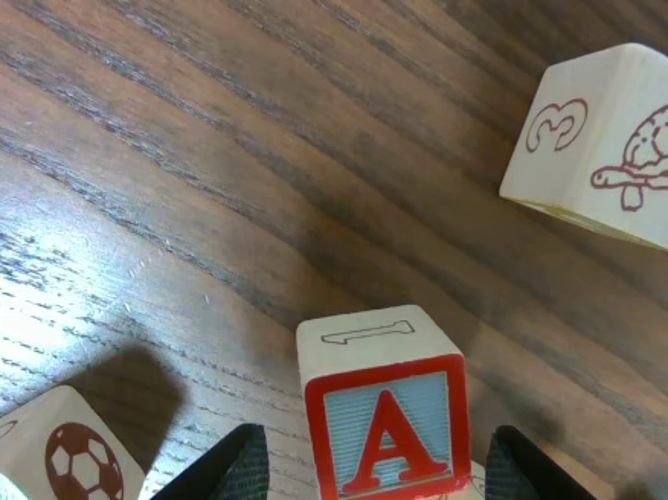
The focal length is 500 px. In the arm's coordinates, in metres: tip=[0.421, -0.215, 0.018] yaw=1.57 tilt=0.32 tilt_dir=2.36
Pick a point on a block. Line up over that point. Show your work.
Block: at (635, 124)
Spot straight below the gripper: (367, 450)
Offset right in the picture ~ 0.045 m
Offset up in the picture ~ 0.061 m
Picture right, in the arm's axes = (cos(yaw), sin(yaw)) = (cos(1.57), sin(1.57)) = (0.001, 1.000)
Picture up, in the arm's axes = (-sin(yaw), cos(yaw)) = (-1.000, 0.001)
Move = offset right * picture right + offset up * picture up = 0.045 * (0.001, 1.000) + 0.061 * (-1.000, 0.001) = (-0.061, 0.045) m
New position = tip + move = (0.421, -0.215) + (-0.061, 0.045) = (0.360, -0.170) m
Distance to move = sqrt((-0.061)**2 + 0.045**2) = 0.076 m
Already lined up (within 0.02 m)? 0.076 >= 0.02, so no
